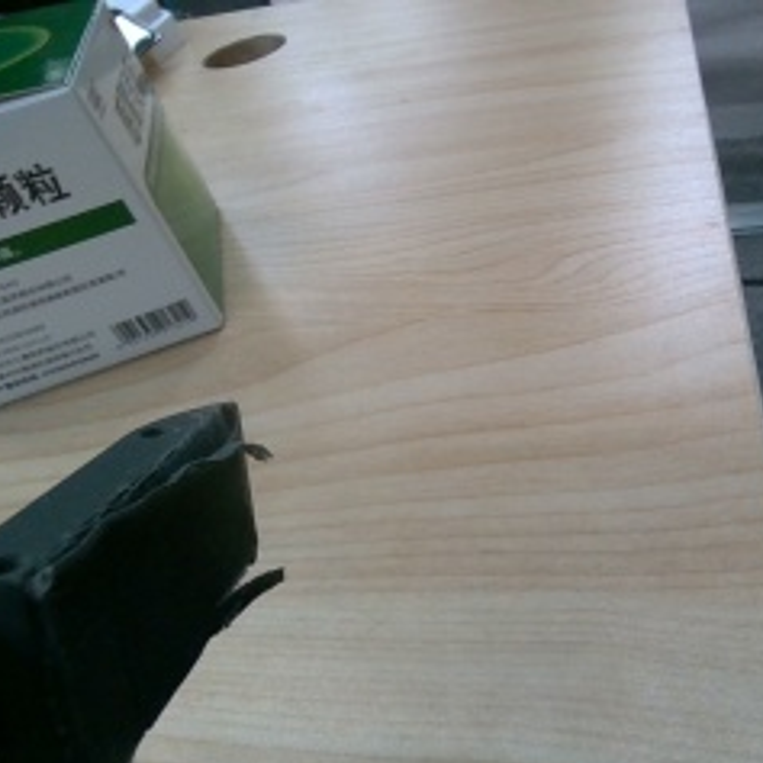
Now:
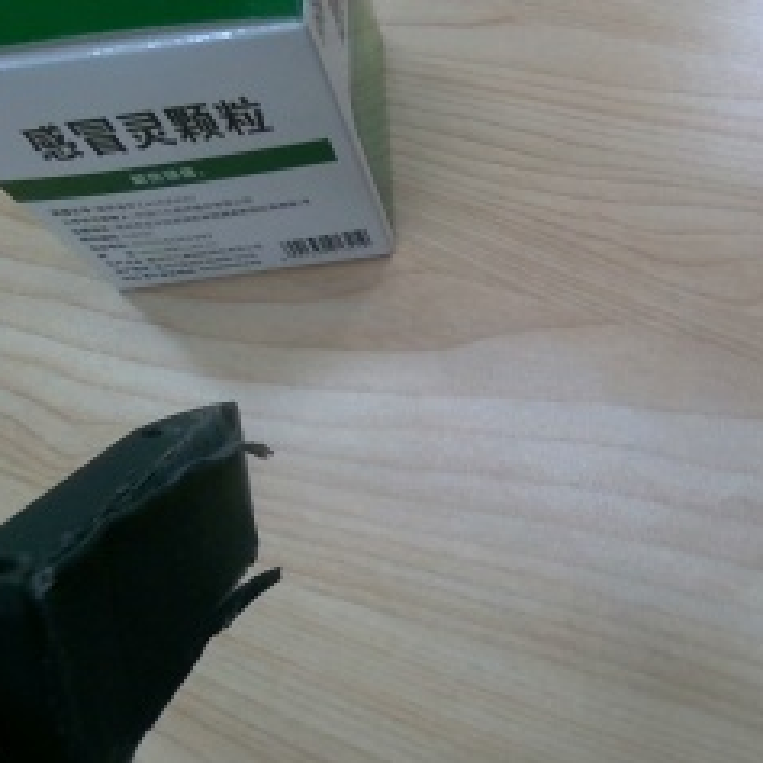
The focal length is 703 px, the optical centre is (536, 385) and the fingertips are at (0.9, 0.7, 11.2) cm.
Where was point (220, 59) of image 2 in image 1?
[6, 129]
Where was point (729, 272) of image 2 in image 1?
[516, 263]
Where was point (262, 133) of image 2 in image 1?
[62, 200]
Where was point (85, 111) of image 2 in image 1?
out of view
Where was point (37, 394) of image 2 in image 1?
out of view
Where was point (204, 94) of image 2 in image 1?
[3, 166]
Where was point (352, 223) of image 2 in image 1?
[171, 294]
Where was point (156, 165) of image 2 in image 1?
out of view
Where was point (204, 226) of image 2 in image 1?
[34, 316]
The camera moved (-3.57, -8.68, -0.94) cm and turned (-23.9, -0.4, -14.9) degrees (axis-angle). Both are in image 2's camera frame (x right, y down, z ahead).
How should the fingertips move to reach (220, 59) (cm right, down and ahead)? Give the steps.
Match in image 1: (6, 129)
Lens distortion: small
With the camera's turn undone = (6, 129) rotated by (23.9, 0.4, 14.9) degrees = (-19, -487)
Shift in y = -487 - 59 = -546 px
Pixels from centre = -487 - 385 = -872 px
Depth = (focal length * move down - pixels from centre * move ahead) / shift = (703 * (-8.68) - (-872) * (-0.94)) / (-546) = (-6102.04 - 819.68) / (-546) = -6921.72 / (-546) = 12.7 cm
Right of the camera = (x - centre x) * depth / focal length = (220 - 536) * 12.7 / 703 = -5.7 cm
Down from the camera = (y - centre y) * depth / focal length = (59 - 385) * 12.7 / 703 = -5.9 cm
Offset = (right, down, depth) - fingertips = (-5.7, -5.9, 12.7) - (0.9, 0.7, 11.2) = (-6.6, -6.6, 1.5) cm
Between the fingers? no
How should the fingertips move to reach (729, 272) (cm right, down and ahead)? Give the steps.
Match in image 1: (516, 263)
Lens distortion: small
With the camera's turn undone = (516, 263) rotated by (23.9, 0.4, 14.9) degrees = (599, -81)
Shift in y = -81 - 272 = -353 px
Pixels from centre = -81 - 385 = -466 px
Depth = (focal length * move down - pixels from centre * move ahead) / shift = (703 * (-8.68) - (-466) * (-0.94)) / (-353) = (-6102.04 - 438.04) / (-353) = -6540.08 / (-353) = 18.5 cm
Right of the camera = (x - centre x) * depth / focal length = (729 - 536) * 18.5 / 703 = 5.1 cm
Down from the camera = (y - centre y) * depth / focal length = (272 - 385) * 18.5 / 703 = -3.0 cm
Offset = (right, down, depth) - fingertips = (5.1, -3.0, 18.5) - (0.9, 0.7, 11.2) = (4.2, -3.7, 7.3) cm
Between the fingers? no
